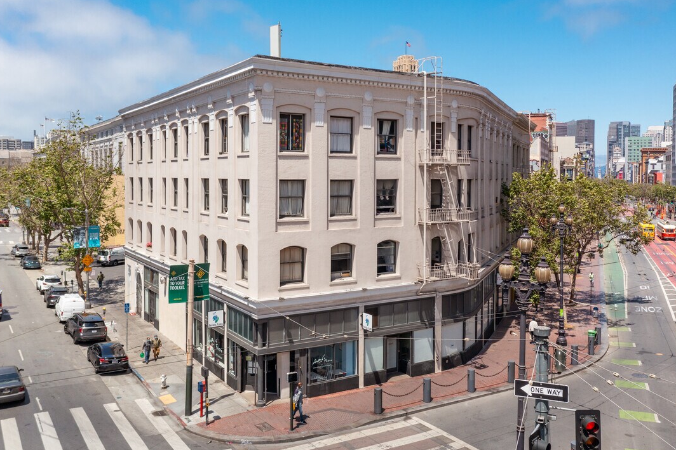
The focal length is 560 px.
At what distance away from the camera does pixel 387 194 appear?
27849 millimetres

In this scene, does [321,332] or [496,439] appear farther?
[321,332]

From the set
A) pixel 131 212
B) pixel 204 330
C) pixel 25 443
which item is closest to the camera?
pixel 25 443

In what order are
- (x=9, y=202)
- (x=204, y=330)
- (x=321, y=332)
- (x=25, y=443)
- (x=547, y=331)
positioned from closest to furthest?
(x=547, y=331) < (x=25, y=443) < (x=321, y=332) < (x=204, y=330) < (x=9, y=202)

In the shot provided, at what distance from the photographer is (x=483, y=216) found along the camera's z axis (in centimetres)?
3536

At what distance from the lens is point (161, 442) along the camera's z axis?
20.7 metres

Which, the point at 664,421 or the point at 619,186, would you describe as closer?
the point at 664,421

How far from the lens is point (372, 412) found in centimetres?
2348

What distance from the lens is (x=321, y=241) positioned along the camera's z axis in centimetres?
2586

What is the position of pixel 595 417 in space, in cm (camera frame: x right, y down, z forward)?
(555, 416, 1202)

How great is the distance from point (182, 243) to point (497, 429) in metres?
20.8

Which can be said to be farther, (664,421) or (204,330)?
(204,330)

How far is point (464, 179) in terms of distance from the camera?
3079cm

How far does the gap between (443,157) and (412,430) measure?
1378 cm

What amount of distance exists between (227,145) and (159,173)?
39.4 feet

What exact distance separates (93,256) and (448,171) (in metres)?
43.2

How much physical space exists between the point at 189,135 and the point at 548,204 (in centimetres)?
2461

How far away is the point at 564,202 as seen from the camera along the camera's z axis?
39.3 metres

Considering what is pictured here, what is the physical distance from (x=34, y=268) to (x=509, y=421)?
60.1 m

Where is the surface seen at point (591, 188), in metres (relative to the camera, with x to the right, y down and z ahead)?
(19.85, -2.89, 43.78)

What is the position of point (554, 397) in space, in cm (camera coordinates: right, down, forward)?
(502, 401, 1295)

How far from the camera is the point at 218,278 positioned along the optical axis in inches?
1114

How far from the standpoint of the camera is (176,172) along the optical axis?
3427 centimetres
